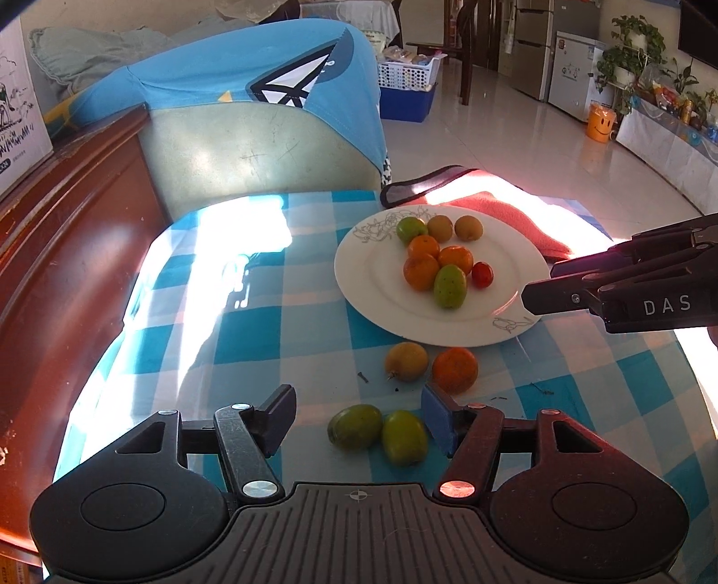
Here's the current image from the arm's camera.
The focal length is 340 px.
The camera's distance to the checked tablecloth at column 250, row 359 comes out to 0.251 metres.
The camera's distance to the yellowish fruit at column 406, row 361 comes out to 0.222 metres.
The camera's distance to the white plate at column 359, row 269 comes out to 0.307 metres.
